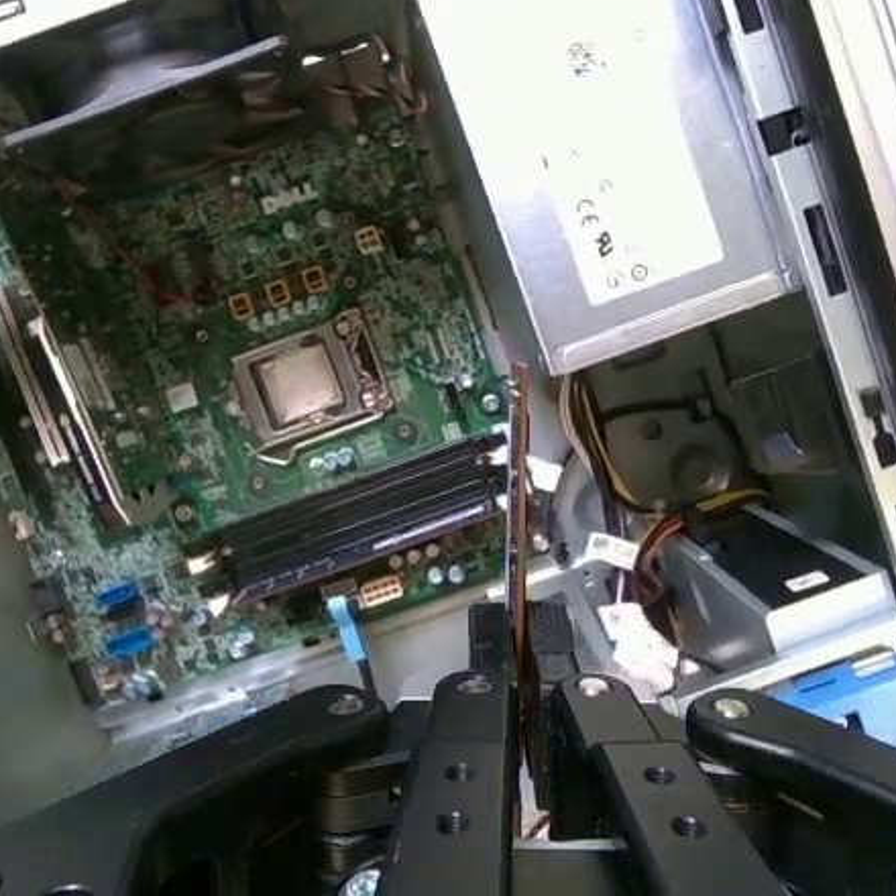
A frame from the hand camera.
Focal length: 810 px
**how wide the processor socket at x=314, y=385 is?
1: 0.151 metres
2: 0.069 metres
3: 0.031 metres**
2

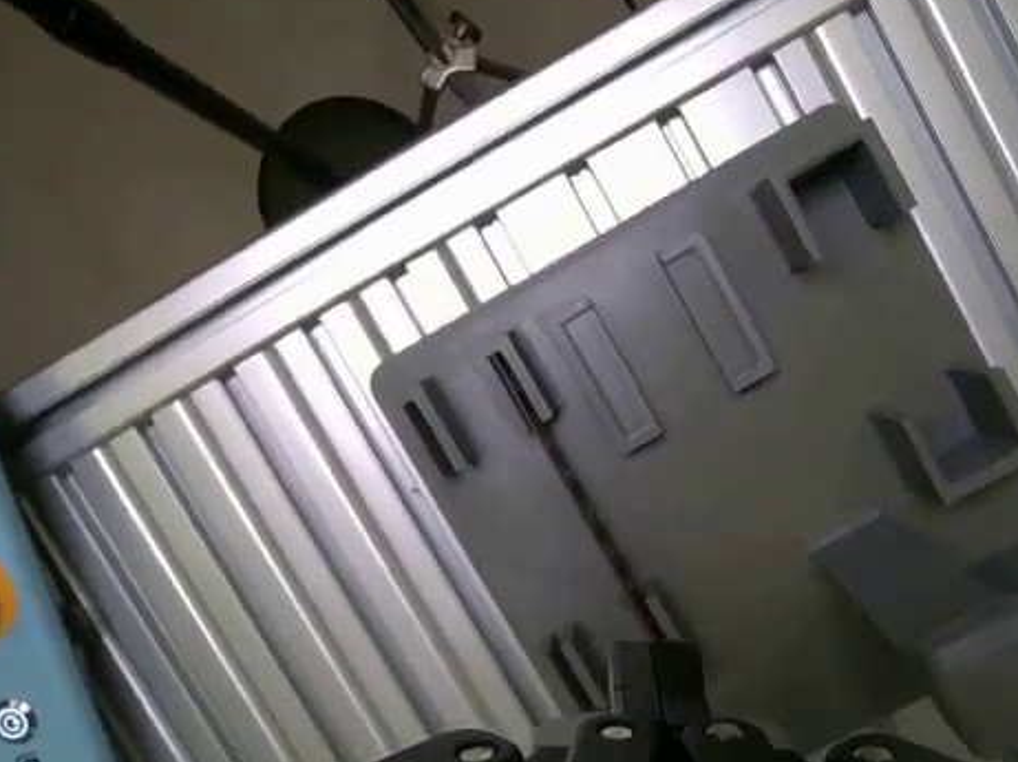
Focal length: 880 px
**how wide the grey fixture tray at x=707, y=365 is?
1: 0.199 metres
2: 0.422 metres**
1

